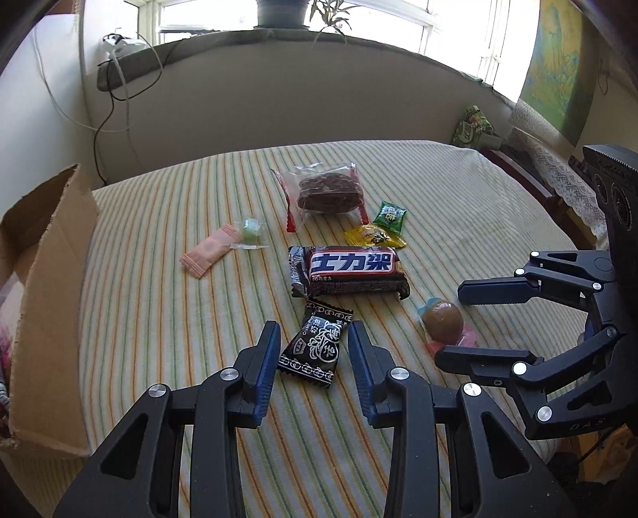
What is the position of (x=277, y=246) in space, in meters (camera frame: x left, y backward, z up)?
(0.027, -0.175, 0.014)

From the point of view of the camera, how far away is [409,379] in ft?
0.239

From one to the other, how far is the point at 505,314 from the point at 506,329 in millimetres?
14

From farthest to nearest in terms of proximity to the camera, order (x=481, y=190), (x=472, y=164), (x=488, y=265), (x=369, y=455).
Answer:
(x=472, y=164), (x=481, y=190), (x=488, y=265), (x=369, y=455)

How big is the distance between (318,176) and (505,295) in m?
0.161

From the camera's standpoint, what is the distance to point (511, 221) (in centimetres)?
23.3

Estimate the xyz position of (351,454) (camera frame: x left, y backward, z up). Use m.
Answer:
(-0.018, -0.091, -0.091)

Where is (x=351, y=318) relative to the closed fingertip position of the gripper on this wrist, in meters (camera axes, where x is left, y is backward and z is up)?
(-0.022, -0.009, 0.003)

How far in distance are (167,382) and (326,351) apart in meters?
0.088

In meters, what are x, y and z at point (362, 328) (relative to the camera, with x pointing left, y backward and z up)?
(-0.022, -0.110, -0.030)

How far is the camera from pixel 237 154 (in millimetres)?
267

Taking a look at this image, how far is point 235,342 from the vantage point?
126 mm

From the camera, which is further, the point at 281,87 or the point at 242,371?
the point at 281,87

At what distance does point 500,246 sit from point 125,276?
1.115ft

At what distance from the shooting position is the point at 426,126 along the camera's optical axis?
2.248 ft

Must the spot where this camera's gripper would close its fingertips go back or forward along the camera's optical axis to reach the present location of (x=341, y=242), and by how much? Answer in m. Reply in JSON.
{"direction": "forward", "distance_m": 0.052}

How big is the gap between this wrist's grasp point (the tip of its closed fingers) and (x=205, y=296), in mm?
71

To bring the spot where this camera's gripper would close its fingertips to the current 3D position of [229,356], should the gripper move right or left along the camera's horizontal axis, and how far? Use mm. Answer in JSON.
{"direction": "left", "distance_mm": 45}

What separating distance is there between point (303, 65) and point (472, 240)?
1.790 feet

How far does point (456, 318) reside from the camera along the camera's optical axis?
12.8 centimetres

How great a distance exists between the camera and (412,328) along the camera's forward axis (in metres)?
0.140

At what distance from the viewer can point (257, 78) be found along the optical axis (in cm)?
43.6

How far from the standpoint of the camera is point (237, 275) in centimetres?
15.6

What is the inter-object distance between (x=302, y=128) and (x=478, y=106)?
0.730 m

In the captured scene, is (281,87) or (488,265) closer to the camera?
(488,265)

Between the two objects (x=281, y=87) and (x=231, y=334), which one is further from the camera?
(x=281, y=87)

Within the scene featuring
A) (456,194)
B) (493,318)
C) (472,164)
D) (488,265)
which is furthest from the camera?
(472,164)
